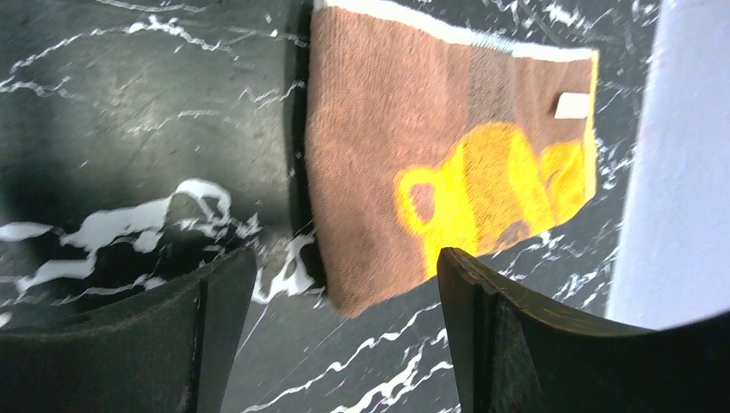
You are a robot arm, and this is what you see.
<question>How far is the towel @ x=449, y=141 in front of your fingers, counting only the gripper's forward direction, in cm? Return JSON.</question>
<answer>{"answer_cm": 6.7}</answer>
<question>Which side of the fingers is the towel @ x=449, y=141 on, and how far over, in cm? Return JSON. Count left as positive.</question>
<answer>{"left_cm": -5.3}</answer>
